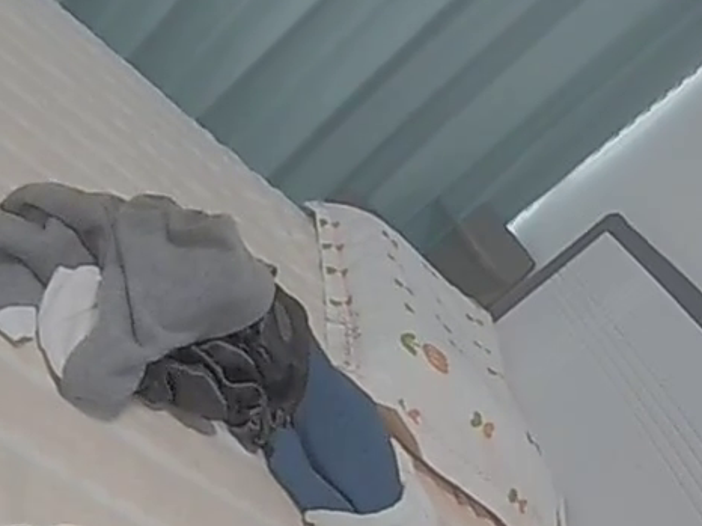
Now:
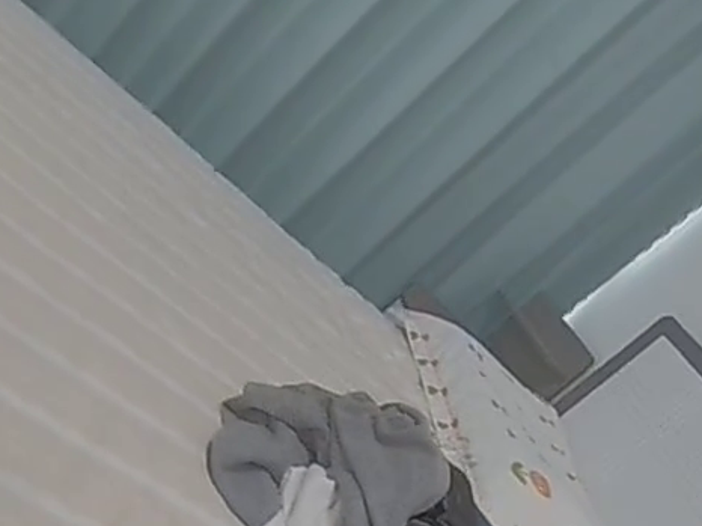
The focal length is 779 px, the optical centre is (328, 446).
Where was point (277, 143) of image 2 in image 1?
[194, 35]
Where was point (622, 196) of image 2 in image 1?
[569, 95]
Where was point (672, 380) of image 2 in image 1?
[614, 276]
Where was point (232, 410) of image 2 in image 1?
[3, 207]
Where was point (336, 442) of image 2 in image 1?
[113, 237]
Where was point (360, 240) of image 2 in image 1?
[284, 138]
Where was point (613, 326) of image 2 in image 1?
[558, 229]
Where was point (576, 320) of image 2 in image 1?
[520, 227]
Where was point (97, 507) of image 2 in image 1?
out of view
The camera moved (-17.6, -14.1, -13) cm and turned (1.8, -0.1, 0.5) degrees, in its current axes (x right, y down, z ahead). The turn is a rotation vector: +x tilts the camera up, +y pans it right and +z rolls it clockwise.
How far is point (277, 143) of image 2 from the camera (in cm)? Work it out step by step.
Same point in image 1: (194, 35)
Lens distortion: too large to triangulate
Depth by eye ≈ 167.1 cm
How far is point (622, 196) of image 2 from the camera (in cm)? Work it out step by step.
Same point in image 1: (569, 95)
Lens distortion: too large to triangulate
Depth by eye ≈ 180.9 cm
